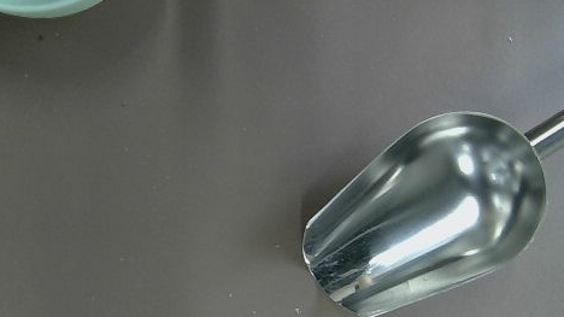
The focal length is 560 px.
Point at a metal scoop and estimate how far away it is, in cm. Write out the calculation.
Location: (448, 204)
Edge pixels: (457, 114), (535, 232)
Apparent size = √((535 - 457)² + (232 - 114)²) = 141 px
True size ≈ 8.6 cm
Depth = focal length · true size / apparent size = 560 · 8.6 / 141 = 34.2 cm
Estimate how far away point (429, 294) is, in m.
0.348
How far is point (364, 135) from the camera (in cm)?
35.9
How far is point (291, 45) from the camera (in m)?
0.356
